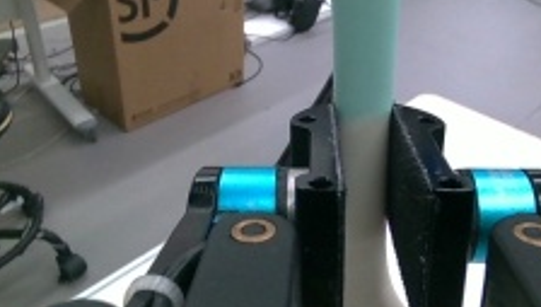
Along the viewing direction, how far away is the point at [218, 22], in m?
1.85
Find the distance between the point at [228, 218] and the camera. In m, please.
0.07
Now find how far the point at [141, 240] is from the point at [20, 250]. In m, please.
0.29
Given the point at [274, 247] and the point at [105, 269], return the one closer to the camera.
point at [274, 247]
